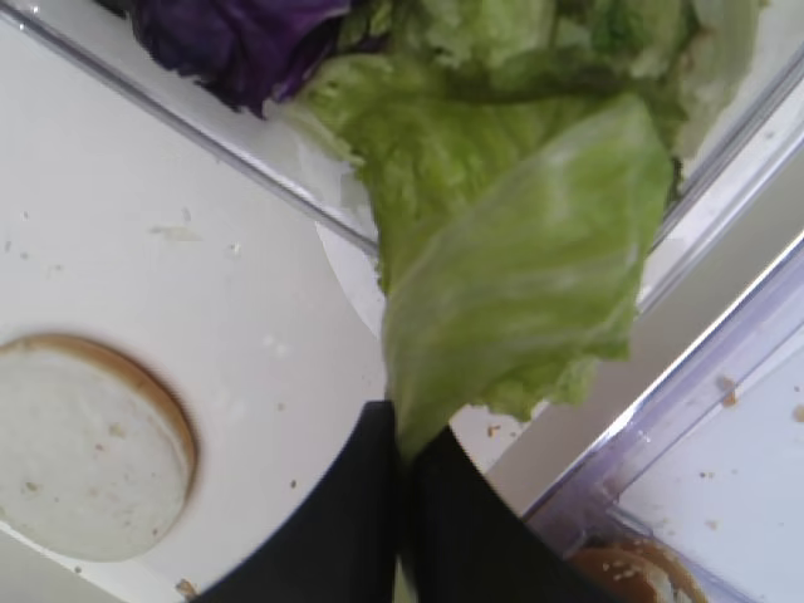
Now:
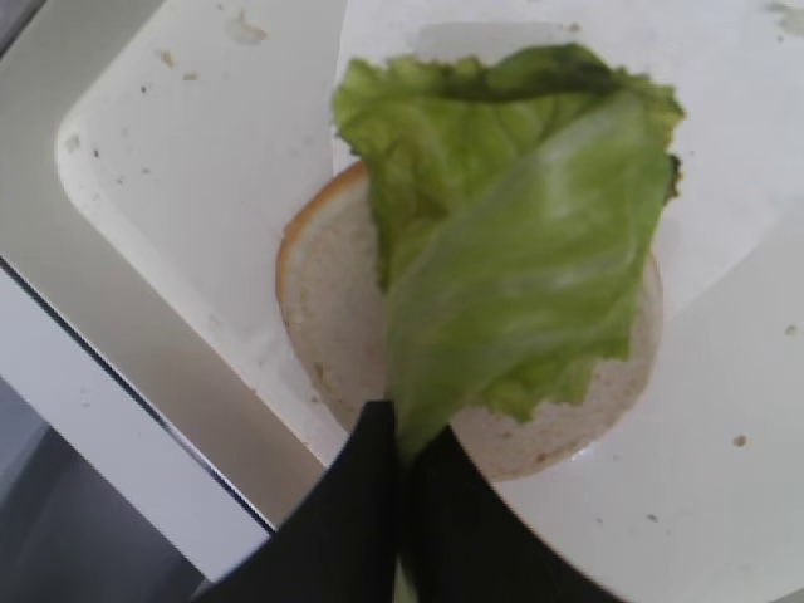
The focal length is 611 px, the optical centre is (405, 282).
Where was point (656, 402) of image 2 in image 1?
[229, 476]
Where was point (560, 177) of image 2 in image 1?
moved
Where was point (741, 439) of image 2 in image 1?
[292, 486]
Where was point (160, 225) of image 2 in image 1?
out of view
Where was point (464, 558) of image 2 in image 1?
on the gripper
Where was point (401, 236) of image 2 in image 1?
moved
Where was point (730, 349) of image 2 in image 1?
[251, 431]
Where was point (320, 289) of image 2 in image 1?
out of view
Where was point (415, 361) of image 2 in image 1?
moved
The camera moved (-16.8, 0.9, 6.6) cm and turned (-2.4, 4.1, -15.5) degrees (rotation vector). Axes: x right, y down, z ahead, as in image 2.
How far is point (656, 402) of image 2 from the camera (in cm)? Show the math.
Same point in image 1: (229, 476)
Lens distortion: small
With the camera's turn undone = (229, 476) rotated by (2.4, -4.1, 15.5) degrees = (140, 393)
Parallax in x = 140 − 656 = -516 px
Pixels from centre = 140 − 405 = -265 px
Depth = (focal length × move right − pixels from centre × move ahead) / parallax = (611 × (-16.8) − (-265) × 6.6) / (-516) = (-10264.8 − (-1749)) / (-516) = -8515.8 / (-516) = 16.5 cm
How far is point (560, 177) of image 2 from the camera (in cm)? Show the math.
Same point in image 1: it moved, so can't triangulate
Depth ≈ 9.2 cm
